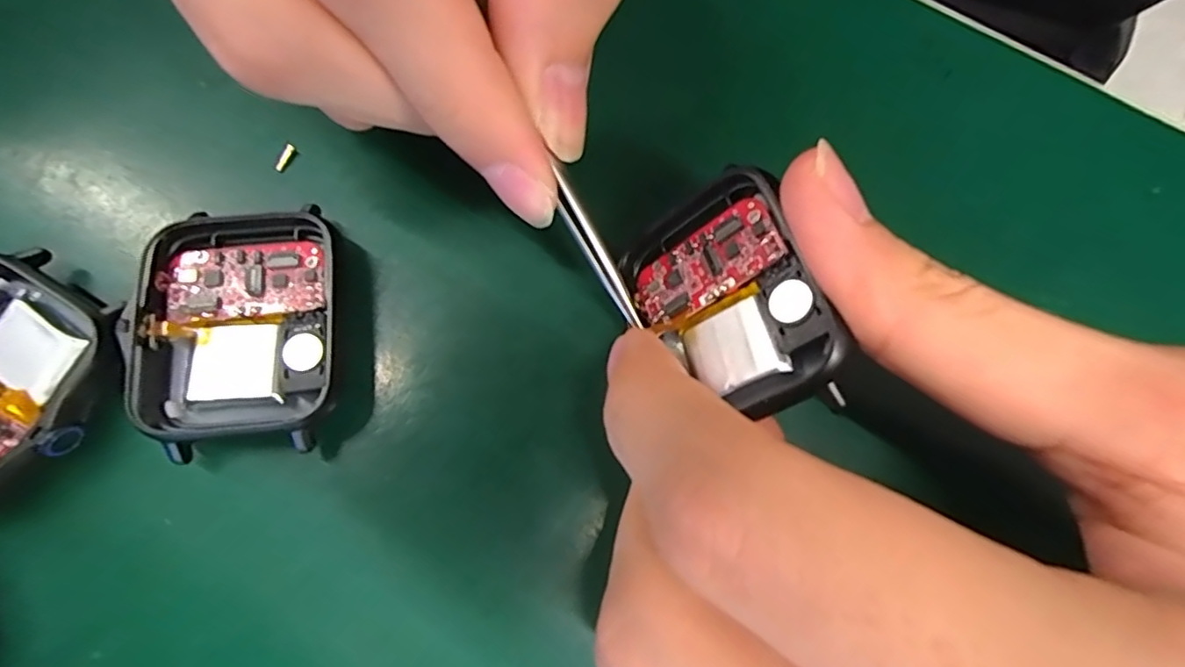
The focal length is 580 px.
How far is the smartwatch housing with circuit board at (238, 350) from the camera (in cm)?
11.1
